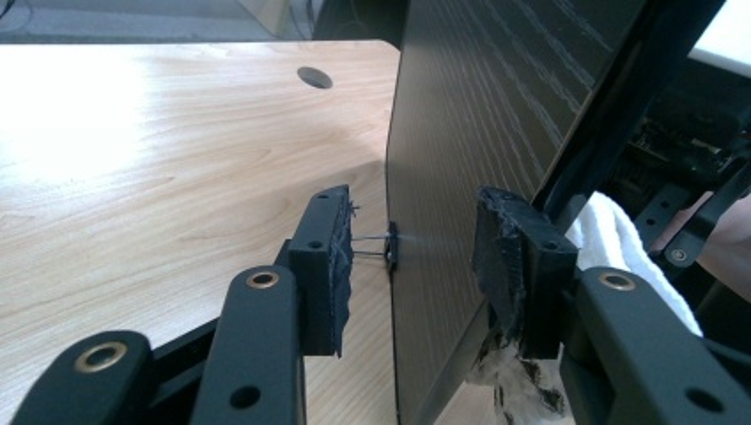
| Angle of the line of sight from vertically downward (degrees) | 49 deg |
